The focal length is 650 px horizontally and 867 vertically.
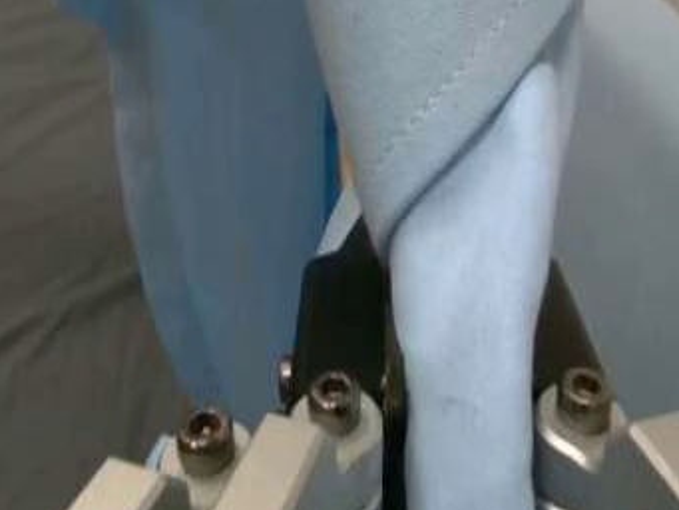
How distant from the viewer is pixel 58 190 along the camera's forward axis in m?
0.752

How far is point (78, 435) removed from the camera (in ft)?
1.993

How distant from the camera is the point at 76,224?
73.0 centimetres

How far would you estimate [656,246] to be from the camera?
659 millimetres

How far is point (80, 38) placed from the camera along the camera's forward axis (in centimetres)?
90.2

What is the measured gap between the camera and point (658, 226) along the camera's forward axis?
654mm

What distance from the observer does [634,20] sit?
2.231 ft
